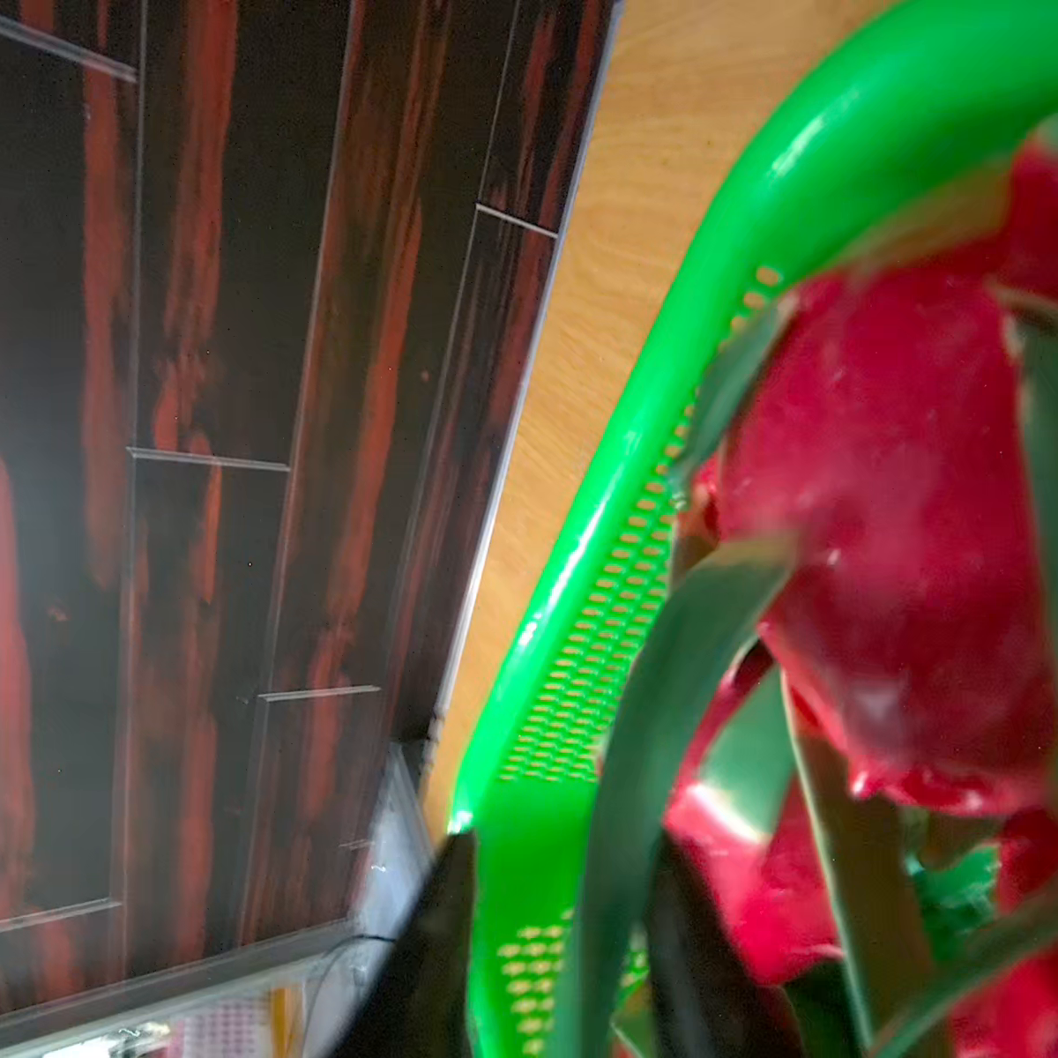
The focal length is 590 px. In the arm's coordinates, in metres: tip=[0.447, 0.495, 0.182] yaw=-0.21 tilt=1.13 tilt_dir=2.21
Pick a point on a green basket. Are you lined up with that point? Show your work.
Green basket: pixel (933, 93)
Where the gripper would land if lowered vertically: (790, 808)
Gap right in the picture ≈ 0.037 m
Gap up in the picture ≈ 0.145 m
Picture right, in the arm's axes = (cos(yaw), sin(yaw)) = (cos(-0.21), sin(-0.21)) = (0.978, -0.208)
Picture up, in the arm's axes = (-sin(yaw), cos(yaw)) = (0.208, 0.978)
Move = gap right · picture right + gap up · picture up = 0.037 · (0.978, -0.208) + 0.145 · (0.208, 0.978) = (0.066, 0.134) m
Target = tip + move = (0.447, 0.495) + (0.066, 0.134) = (0.513, 0.629) m
Length of the move = √(0.066² + 0.134²) = 0.149 m
Lined up (within 0.02 m)? 0.149 ≥ 0.02, so no
